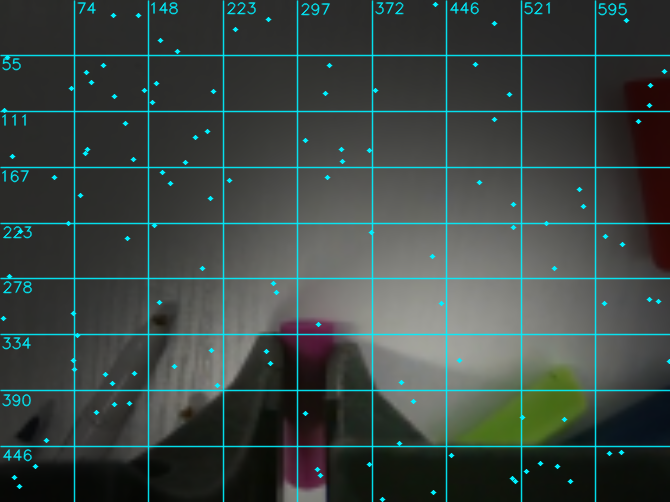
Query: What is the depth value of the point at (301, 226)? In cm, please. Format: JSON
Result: {"answer_cm": 14.3}
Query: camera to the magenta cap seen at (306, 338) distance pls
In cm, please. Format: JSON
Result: {"answer_cm": 13.9}
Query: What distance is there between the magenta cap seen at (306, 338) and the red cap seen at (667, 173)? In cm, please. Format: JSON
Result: {"answer_cm": 8.4}
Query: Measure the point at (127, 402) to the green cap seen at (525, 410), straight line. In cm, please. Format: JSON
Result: {"answer_cm": 9.5}
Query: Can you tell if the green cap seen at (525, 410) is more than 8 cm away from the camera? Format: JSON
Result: {"answer": true}
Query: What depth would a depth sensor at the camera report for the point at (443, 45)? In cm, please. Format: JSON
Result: {"answer_cm": 13.3}
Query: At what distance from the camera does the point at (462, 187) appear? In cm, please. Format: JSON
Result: {"answer_cm": 13.9}
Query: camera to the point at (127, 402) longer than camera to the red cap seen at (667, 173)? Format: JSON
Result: {"answer": true}
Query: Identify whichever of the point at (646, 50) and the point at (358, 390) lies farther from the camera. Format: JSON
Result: {"answer": "point at (646, 50)"}
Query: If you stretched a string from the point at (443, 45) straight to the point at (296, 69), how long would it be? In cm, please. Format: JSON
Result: {"answer_cm": 3.1}
